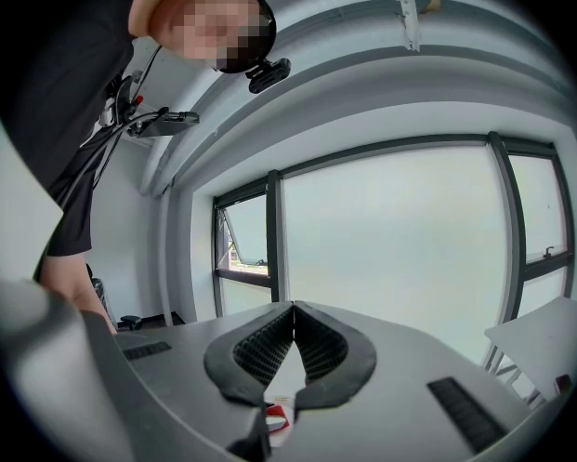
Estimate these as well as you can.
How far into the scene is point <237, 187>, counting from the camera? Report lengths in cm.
It's about 133.8 centimeters away.

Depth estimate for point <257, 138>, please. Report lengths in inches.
Point <257, 138> sits about 32.2 inches away.

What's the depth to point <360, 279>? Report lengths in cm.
Roughly 78.6 centimeters.

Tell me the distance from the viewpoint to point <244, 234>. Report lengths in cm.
About 151.9 centimeters.

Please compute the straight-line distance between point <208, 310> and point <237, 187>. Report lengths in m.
It's about 1.396 meters.

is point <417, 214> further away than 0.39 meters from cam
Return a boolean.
true

